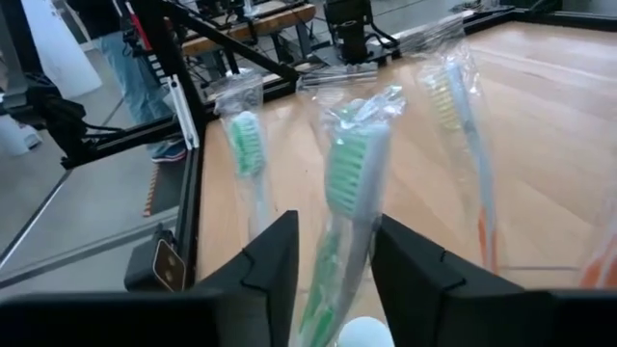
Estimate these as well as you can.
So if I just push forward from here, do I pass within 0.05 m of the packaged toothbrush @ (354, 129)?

Yes

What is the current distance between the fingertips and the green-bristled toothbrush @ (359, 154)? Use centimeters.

2.7 cm

